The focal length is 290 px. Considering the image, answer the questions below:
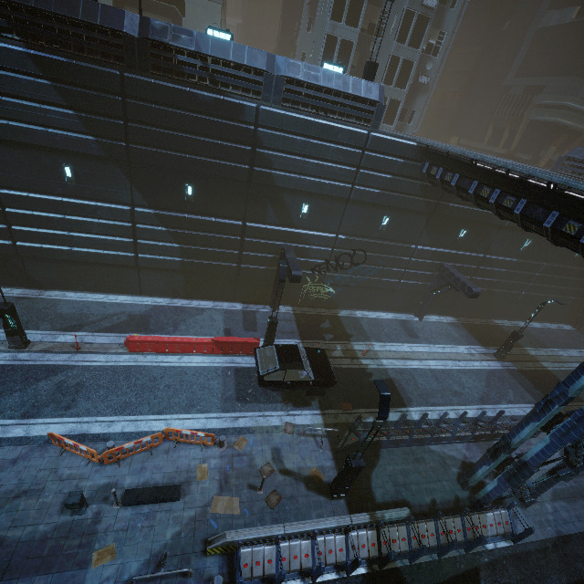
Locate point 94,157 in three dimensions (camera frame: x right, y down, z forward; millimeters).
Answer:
(-9683, -6597, 14312)

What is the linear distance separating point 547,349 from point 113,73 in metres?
34.1

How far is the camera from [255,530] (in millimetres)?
9359

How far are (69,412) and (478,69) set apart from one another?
54.7 m

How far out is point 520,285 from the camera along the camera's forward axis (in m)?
24.3

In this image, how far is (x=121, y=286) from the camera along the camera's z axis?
18.5 m

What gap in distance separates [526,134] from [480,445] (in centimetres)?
3746

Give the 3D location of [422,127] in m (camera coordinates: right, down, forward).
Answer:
(21.35, -27.04, 47.94)

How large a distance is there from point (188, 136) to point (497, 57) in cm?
4300

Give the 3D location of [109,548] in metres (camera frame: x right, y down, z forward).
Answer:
(-5.57, 7.86, 8.94)

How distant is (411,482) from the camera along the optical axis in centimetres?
1260

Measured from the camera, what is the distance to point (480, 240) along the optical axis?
69.7 ft

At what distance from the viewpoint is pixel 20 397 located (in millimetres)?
12133

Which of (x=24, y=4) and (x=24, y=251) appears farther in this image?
(x=24, y=251)

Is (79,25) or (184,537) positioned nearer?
(184,537)

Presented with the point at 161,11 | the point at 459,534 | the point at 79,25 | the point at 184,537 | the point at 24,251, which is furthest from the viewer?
the point at 161,11

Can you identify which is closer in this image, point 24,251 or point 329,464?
point 329,464

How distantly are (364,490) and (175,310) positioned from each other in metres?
14.1

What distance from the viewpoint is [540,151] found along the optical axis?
34281 mm

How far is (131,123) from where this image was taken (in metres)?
13.7

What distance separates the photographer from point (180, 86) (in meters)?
13.2

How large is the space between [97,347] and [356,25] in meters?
30.6

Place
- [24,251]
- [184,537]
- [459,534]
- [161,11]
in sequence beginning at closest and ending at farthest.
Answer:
[184,537], [459,534], [24,251], [161,11]
